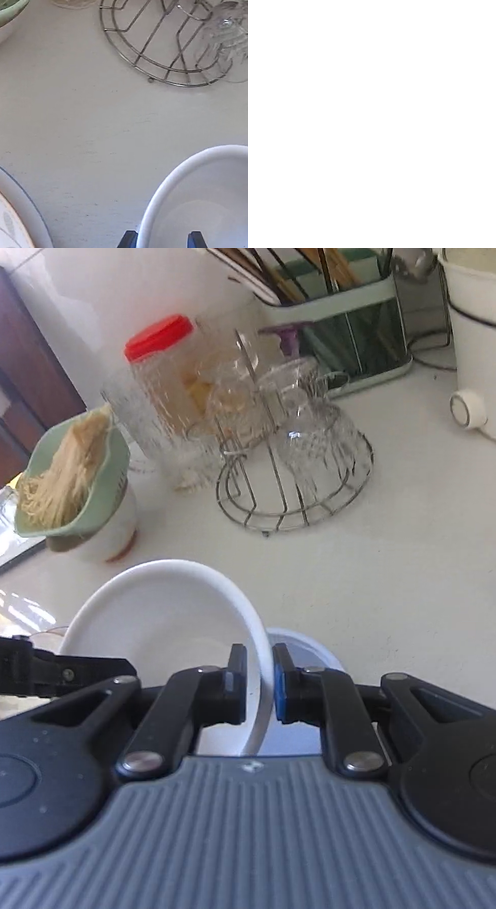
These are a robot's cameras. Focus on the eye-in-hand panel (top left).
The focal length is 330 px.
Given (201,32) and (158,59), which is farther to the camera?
(201,32)

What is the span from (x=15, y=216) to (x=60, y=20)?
0.721 feet

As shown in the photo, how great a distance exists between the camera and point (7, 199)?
20.3 centimetres

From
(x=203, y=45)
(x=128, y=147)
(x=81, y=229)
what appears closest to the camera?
(x=81, y=229)

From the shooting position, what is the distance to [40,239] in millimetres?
213

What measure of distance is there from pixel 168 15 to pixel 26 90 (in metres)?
0.20

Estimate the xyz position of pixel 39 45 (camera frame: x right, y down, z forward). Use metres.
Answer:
(-0.086, -0.080, 0.320)

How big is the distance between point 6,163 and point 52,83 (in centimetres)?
8.7

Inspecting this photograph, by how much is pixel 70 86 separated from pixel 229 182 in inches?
7.30

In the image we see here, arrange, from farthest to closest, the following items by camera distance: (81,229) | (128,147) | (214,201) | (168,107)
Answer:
(168,107) > (128,147) > (81,229) > (214,201)

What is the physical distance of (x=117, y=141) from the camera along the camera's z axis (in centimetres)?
30.2

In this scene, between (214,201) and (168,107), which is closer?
(214,201)

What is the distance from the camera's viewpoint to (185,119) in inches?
13.17

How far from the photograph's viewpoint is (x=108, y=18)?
357mm

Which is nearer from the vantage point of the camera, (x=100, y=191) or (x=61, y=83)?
(x=100, y=191)

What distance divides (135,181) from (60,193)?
68 mm

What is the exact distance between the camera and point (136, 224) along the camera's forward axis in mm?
275

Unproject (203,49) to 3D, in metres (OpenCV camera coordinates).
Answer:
(0.092, -0.091, 0.379)

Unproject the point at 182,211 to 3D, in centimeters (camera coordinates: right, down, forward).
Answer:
(3.2, 4.8, 17.7)

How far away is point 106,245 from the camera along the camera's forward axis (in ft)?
0.85

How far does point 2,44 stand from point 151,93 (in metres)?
0.16

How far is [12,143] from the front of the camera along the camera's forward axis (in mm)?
273

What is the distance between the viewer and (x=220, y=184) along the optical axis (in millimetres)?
180
